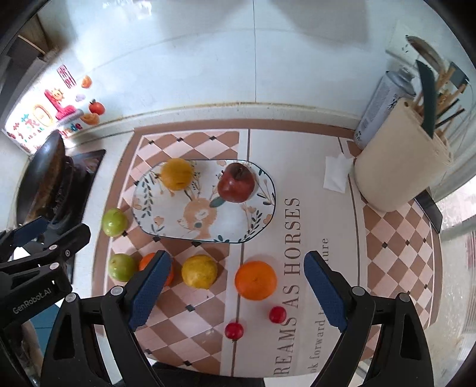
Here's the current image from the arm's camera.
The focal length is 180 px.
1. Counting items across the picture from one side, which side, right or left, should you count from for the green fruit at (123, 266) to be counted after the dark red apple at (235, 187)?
right
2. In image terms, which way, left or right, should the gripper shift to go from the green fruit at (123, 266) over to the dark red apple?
right
